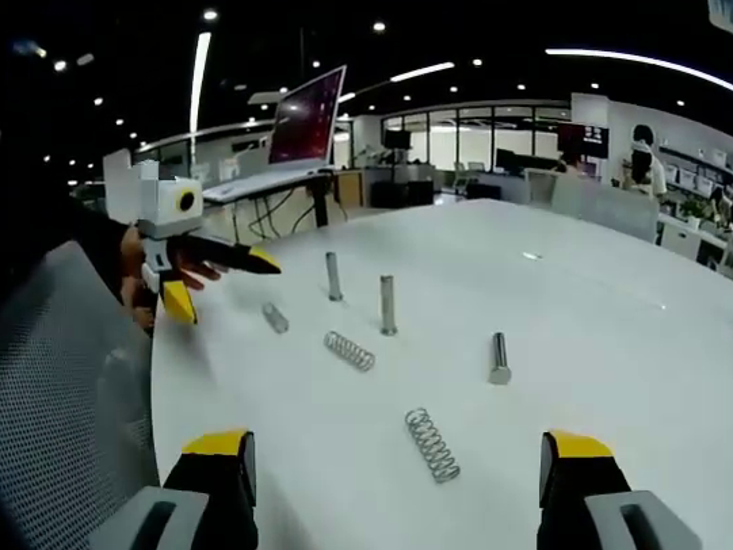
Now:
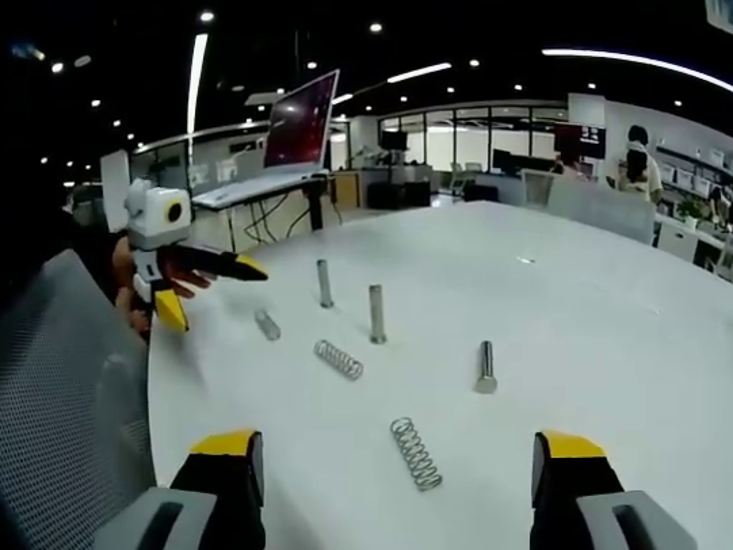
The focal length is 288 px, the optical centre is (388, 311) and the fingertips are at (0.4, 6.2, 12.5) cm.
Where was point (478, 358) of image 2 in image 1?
[490, 349]
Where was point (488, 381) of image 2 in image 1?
[502, 372]
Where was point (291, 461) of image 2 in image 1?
[296, 455]
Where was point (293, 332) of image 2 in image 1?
[301, 325]
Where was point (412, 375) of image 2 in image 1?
[424, 367]
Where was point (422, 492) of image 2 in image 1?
[439, 484]
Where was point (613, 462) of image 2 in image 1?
[619, 462]
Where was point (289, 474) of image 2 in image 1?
[289, 470]
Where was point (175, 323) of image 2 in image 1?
[183, 315]
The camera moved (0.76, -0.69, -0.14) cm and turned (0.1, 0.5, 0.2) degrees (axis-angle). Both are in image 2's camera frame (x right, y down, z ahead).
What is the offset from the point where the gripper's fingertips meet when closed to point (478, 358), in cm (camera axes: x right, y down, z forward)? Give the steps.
Match in image 1: (490, 349)
Lens distortion: small
Corrected for the turn = (490, 349) rotated by (-0.1, -0.5, -0.2) degrees = (487, 349)
Shift in x = 487 − 478 = 9 px, too small to triangulate
Depth by eye ≈ 25.3 cm
Right of the camera ≈ 8.3 cm
Down from the camera ≈ 4.3 cm
From the fingertips = (right, down, depth) − fingertips = (8.3, 4.3, 25.3) − (0.4, 6.2, 12.5) = (7.9, -1.9, 12.8) cm
Is that point where the fingertips would close? no
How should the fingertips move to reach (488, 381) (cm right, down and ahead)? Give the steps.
Match in image 1: (502, 372)
Lens distortion: small
Corrected for the turn = (502, 372) rotated by (-0.1, -0.5, -0.2) degrees = (499, 372)
Shift in x = 499 − 488 = 11 px
Pixels from centre = 499 − 388 = 111 px
Depth = (focal length × move right − pixels from centre × move ahead) / shift = (288 × 0.76 − 111 × (-0.14)) / 11 = (218.88 − (-15.54)) / 11 = 234.42 / 11 = 21.3 cm
Right of the camera ≈ 7.9 cm
Down from the camera ≈ 5.5 cm
From the fingertips = (right, down, depth) − fingertips = (7.9, 5.5, 21.3) − (0.4, 6.2, 12.5) = (7.5, -0.7, 8.8) cm
Is that point where the fingertips would close? no
